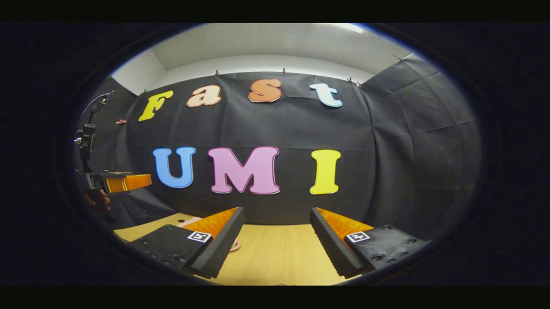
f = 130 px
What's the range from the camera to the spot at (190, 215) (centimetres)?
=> 66.4
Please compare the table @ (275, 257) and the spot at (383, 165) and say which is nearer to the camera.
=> table @ (275, 257)
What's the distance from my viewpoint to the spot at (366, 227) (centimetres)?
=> 7.6
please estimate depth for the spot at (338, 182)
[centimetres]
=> 65.9
